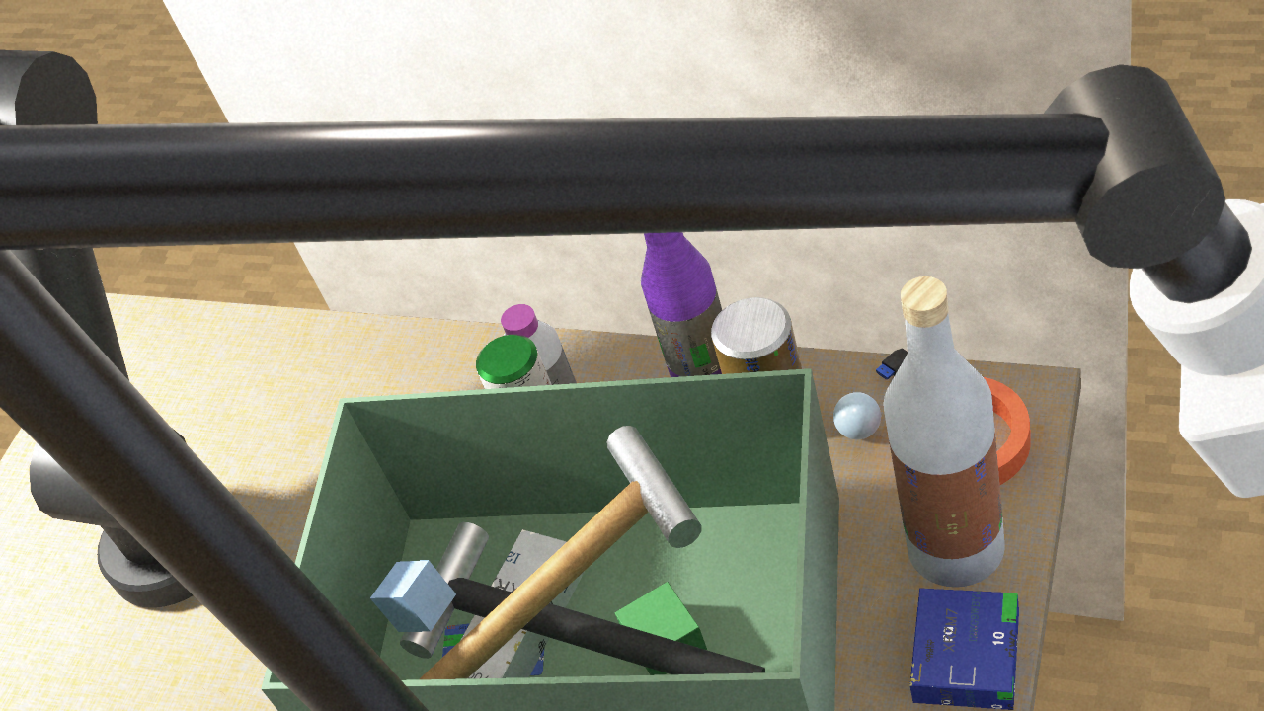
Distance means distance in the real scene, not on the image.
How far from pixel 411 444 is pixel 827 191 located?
760 millimetres

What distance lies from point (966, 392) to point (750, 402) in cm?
19.1

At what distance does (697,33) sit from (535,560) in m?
0.584

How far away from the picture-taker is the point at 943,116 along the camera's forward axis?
66.0 centimetres

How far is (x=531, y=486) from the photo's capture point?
1.365 m

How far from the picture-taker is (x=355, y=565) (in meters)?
1.301

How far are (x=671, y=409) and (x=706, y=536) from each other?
137 millimetres

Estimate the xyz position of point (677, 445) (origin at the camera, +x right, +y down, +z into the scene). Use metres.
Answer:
(0.037, 0.072, 1.301)

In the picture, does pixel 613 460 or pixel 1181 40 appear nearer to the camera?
pixel 613 460

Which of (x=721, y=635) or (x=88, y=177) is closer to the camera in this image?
(x=88, y=177)

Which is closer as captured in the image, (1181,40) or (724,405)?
(724,405)

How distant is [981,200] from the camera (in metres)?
0.651

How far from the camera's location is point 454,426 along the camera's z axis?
1.310m

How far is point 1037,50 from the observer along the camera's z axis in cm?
150.7

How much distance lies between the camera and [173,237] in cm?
59.5

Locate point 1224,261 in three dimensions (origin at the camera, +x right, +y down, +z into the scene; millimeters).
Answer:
(253, -40, 695)

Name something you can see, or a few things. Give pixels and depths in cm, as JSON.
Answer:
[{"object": "bottle", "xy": [943, 447], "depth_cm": 113.0}, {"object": "hammer", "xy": [562, 621], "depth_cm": 124.2}]

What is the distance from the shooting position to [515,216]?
2.014 feet
